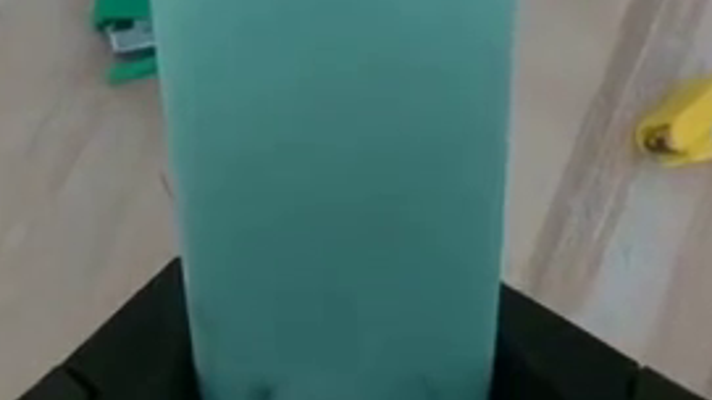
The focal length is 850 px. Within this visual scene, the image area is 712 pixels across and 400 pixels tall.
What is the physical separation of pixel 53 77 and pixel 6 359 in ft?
0.24

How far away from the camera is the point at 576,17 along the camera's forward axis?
270mm

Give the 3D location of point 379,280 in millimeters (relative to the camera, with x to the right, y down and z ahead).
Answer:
(2, 7, 74)

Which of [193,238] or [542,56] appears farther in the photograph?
[542,56]

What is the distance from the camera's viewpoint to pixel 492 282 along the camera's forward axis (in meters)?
0.08

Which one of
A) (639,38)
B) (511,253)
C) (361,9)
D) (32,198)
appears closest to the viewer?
(361,9)

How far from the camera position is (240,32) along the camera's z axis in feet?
0.21

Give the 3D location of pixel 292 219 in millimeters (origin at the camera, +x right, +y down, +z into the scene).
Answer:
(-5, 2, 70)

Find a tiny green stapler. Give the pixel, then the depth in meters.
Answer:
(122, 30), 0.207 meters

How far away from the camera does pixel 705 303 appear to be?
28.1 cm

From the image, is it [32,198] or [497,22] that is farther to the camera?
[32,198]

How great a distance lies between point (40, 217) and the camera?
21.0cm

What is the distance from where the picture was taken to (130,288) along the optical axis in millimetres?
218

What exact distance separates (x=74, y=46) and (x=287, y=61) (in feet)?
0.55

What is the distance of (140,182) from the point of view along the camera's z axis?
0.721ft

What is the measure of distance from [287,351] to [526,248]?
193mm

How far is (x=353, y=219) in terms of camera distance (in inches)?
2.79
